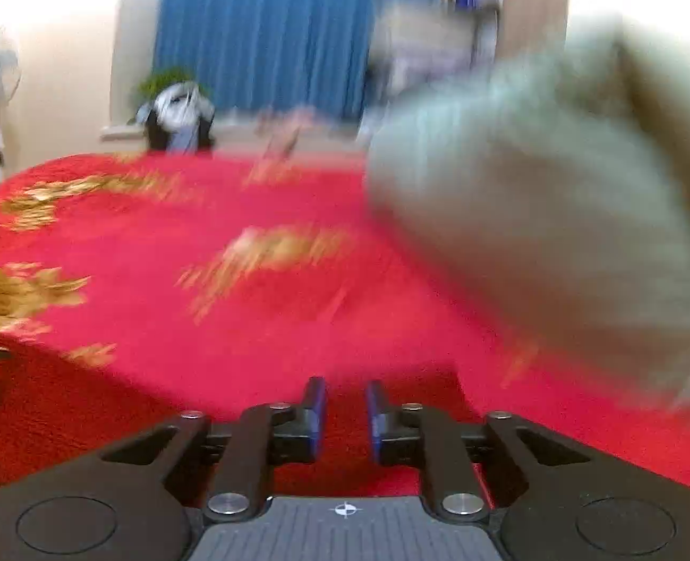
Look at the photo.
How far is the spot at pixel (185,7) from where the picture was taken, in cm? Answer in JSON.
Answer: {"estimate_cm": 184}
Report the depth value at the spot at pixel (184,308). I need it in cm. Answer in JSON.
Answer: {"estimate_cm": 43}
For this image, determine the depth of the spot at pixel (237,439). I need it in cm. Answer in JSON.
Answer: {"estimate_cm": 8}
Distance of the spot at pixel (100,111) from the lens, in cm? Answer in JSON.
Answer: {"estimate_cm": 151}
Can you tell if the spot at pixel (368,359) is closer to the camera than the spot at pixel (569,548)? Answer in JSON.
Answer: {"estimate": false}
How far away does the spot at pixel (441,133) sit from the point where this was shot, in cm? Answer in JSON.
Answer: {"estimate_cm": 56}
